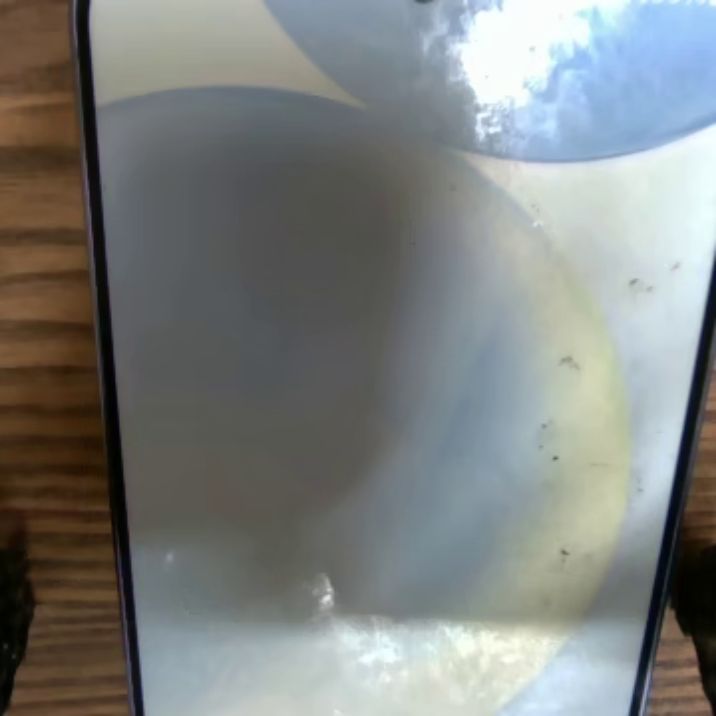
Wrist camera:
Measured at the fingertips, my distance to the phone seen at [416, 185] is 0.058 meters.
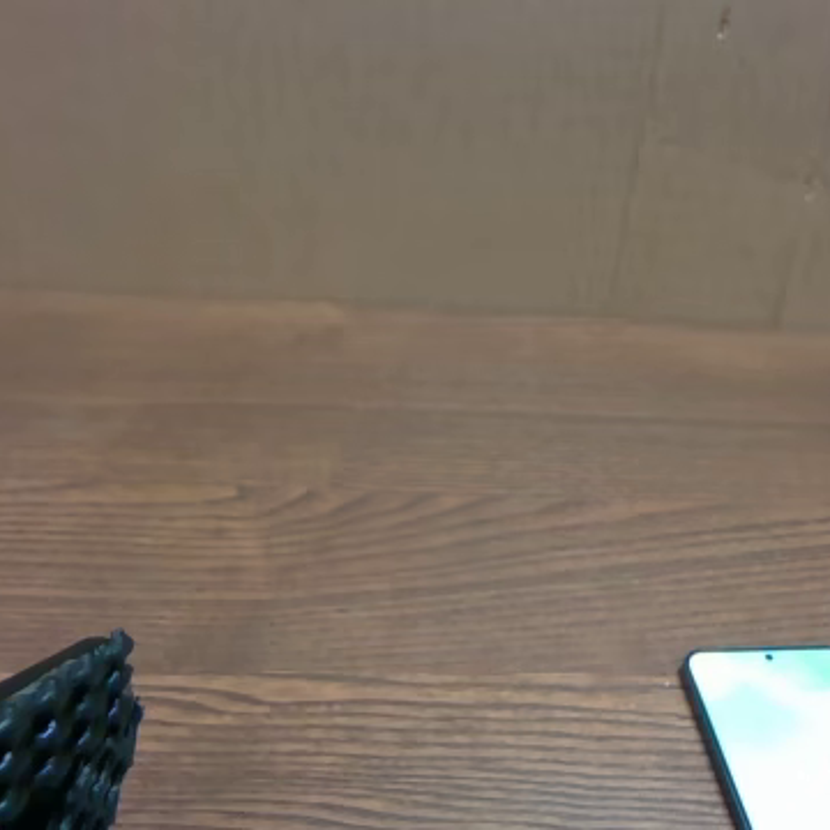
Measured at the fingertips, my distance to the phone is 0.230 meters.
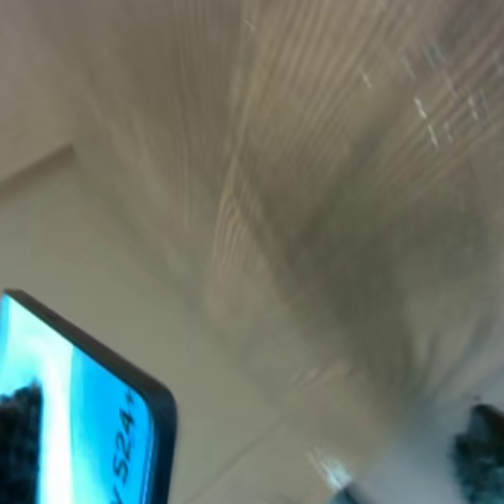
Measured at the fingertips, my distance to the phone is 0.054 meters.
